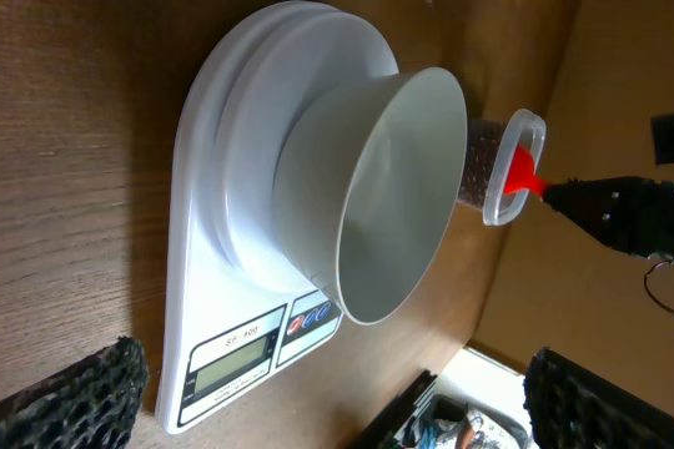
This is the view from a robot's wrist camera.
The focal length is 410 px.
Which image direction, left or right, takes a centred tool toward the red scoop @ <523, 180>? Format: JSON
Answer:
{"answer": "right"}
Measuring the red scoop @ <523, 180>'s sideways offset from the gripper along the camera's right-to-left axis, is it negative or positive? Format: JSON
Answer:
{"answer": "negative"}
